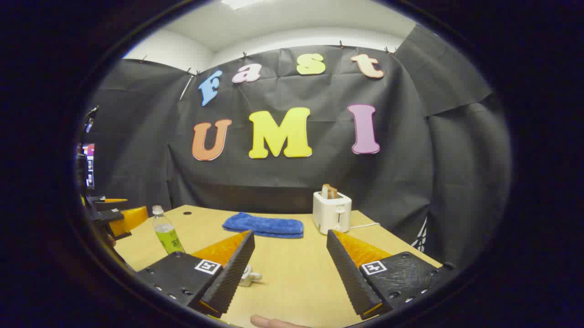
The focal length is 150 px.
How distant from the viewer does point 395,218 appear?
0.647 m

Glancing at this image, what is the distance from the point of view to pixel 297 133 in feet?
2.511

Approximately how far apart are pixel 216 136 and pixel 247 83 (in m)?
0.481

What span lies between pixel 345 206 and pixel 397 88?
2.842 feet

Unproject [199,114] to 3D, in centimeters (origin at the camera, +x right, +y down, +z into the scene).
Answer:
(-71.7, -46.7, 88.4)

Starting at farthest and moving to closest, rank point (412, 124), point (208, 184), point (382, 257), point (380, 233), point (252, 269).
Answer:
point (208, 184) > point (412, 124) > point (380, 233) > point (252, 269) > point (382, 257)

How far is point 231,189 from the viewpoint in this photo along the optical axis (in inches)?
31.46

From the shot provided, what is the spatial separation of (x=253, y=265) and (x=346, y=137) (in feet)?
2.417

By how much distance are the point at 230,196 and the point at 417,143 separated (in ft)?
3.793

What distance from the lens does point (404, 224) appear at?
0.623 m

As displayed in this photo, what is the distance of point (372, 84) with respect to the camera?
26.06 inches

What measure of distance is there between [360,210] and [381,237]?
30.5 centimetres

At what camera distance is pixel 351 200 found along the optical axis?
50.8cm

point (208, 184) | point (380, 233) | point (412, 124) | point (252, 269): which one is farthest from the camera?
point (208, 184)

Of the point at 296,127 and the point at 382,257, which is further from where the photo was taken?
the point at 296,127

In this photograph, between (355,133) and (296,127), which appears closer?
(355,133)

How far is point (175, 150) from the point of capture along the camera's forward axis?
842mm

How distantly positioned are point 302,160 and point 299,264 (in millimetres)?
555

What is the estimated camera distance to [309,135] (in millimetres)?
753

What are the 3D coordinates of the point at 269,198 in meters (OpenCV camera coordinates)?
(-0.127, 0.191, 0.776)

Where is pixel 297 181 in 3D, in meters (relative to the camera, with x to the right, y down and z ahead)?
(0.021, 0.082, 0.756)

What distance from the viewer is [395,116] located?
2.079ft

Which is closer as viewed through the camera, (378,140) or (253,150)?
(378,140)
